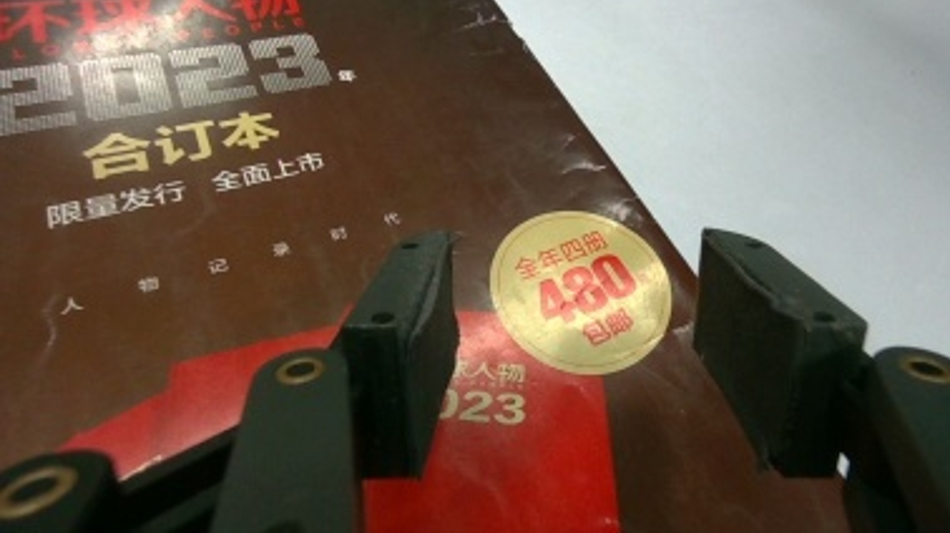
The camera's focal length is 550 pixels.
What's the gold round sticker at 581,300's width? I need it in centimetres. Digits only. 4.4
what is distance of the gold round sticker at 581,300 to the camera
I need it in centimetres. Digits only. 12.9
